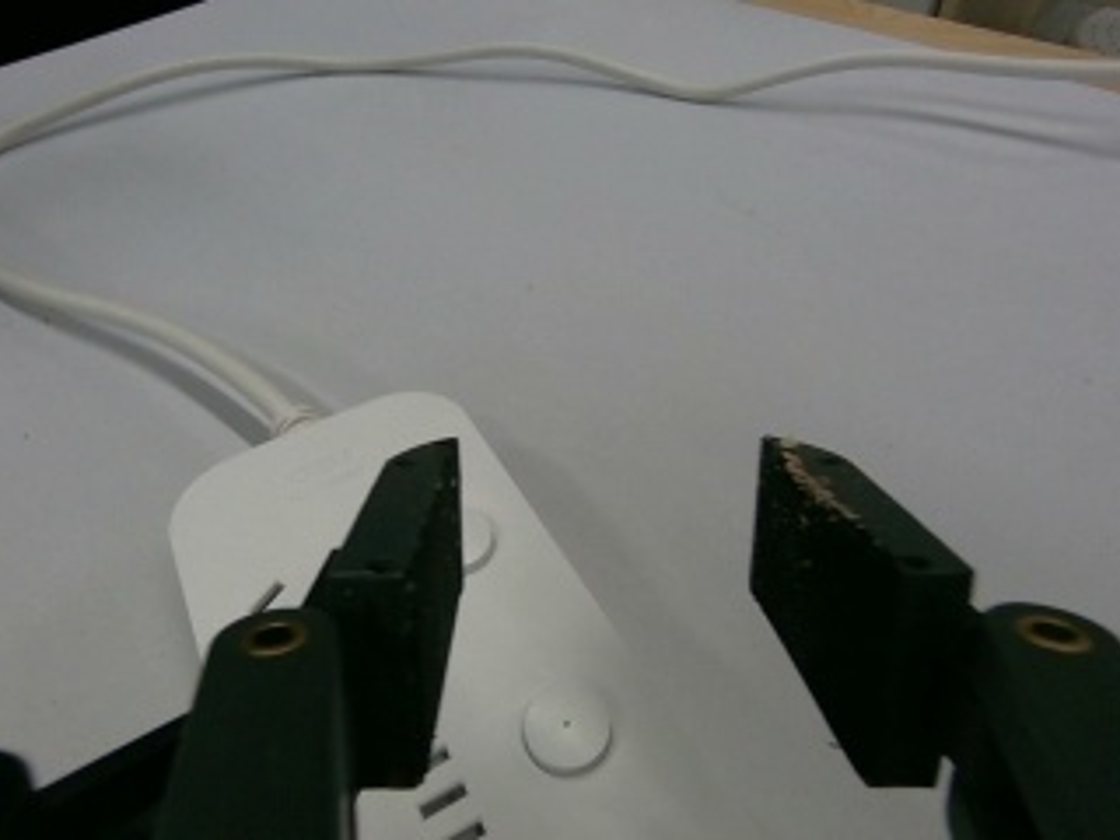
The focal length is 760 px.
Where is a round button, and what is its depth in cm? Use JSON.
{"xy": [565, 719], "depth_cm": 12.5}
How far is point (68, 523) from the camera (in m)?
0.199
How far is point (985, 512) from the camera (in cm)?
18.5
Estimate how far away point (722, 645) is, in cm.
16.6
